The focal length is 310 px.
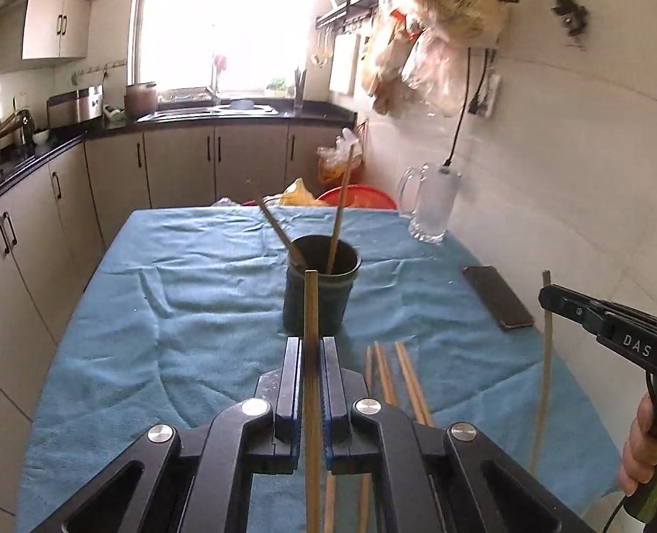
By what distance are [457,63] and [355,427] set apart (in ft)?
2.897

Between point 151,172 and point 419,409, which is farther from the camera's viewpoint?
point 151,172

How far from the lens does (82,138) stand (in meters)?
1.061

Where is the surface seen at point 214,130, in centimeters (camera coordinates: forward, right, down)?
(129.9, -54.1, -65.6)

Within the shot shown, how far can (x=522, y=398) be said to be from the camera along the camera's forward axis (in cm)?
30.7

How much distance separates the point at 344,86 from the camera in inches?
57.45

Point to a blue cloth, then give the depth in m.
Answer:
(194,313), 0.360 m

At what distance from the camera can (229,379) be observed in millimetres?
293

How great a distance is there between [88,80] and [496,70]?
2207 mm

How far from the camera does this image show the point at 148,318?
33.5 centimetres

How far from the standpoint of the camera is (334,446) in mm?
68

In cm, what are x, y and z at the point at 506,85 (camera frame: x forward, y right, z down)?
(54.0, 42.6, -42.2)

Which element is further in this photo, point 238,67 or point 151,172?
point 238,67

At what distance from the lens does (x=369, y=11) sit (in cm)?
107.5

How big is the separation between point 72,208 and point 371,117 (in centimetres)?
148.1

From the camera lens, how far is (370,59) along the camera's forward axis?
1015mm

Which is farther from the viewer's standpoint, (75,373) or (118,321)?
(118,321)

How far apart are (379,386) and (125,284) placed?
37.0cm

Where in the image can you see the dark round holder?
[322,292]
